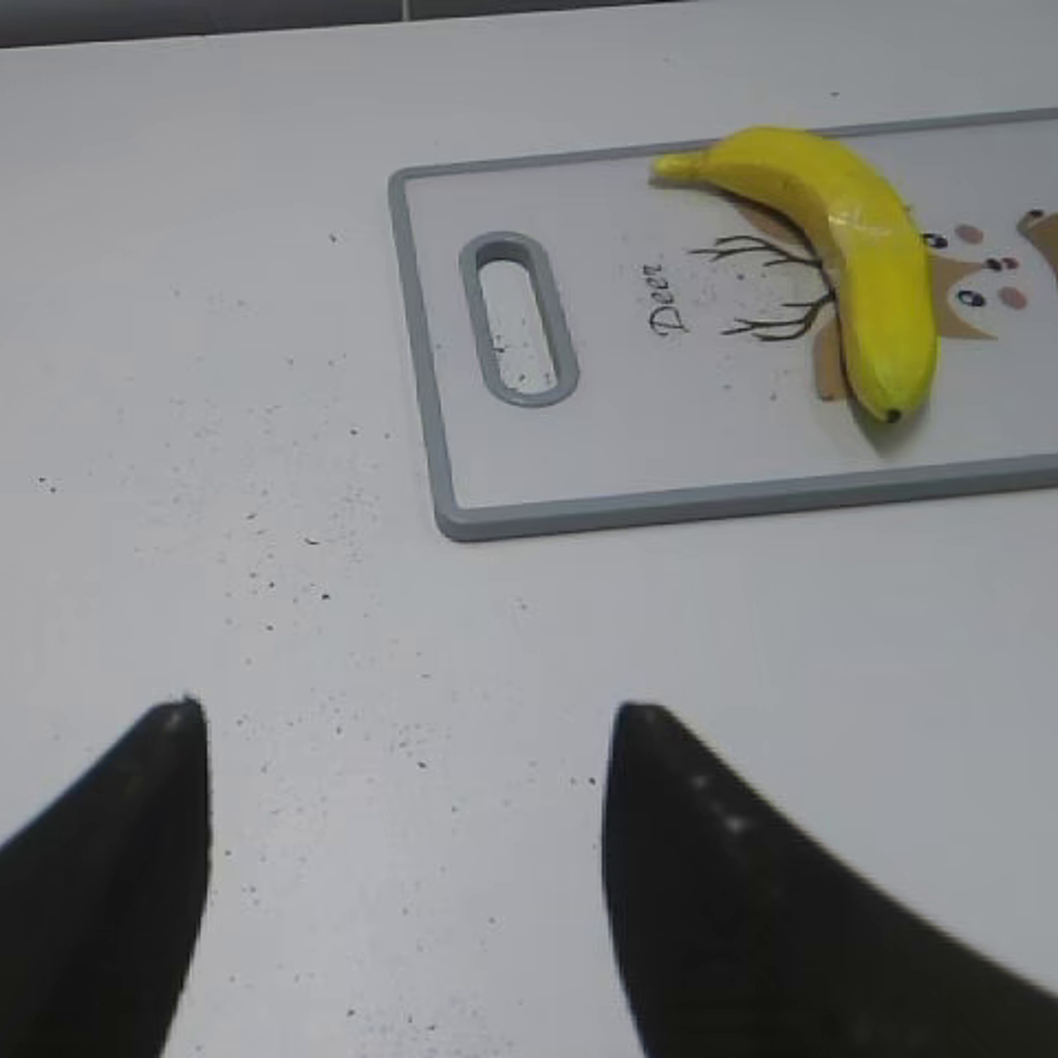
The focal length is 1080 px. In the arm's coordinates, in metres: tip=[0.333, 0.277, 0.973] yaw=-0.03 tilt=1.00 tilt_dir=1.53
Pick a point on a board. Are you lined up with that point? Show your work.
Board: pixel (437, 397)
Where the gripper would land if lowered straight down: below the image
Offset right in the image ~ 0.019 m
Offset up in the image ~ 0.254 m
Image right, in the arm's axes = (cos(yaw), sin(yaw)) = (cos(-0.03), sin(-0.03)) = (1.000, -0.030)
Image up, in the arm's axes = (-sin(yaw), cos(yaw)) = (0.030, 1.000)
Move = offset right * image right + offset up * image up = 0.019 * (1.000, -0.030) + 0.254 * (0.030, 1.000) = (0.027, 0.253) m
Goal = tip + move = (0.333, 0.277) + (0.027, 0.253) = (0.360, 0.530) m
Distance to move = sqrt(0.027**2 + 0.253**2) = 0.254 m
Lined up (within 0.02 m)? 0.254 >= 0.02, so no
